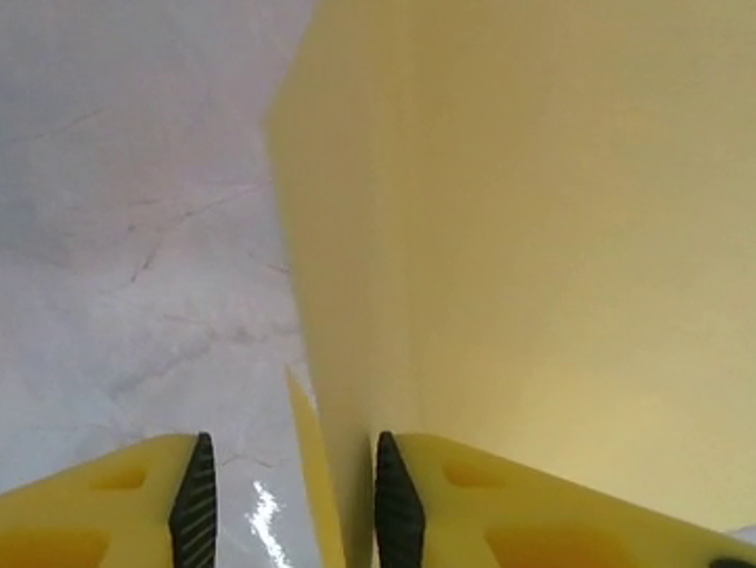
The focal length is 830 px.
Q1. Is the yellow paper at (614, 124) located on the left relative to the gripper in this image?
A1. No.

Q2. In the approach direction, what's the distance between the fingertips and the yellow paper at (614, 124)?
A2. Estimated 6.0 cm.

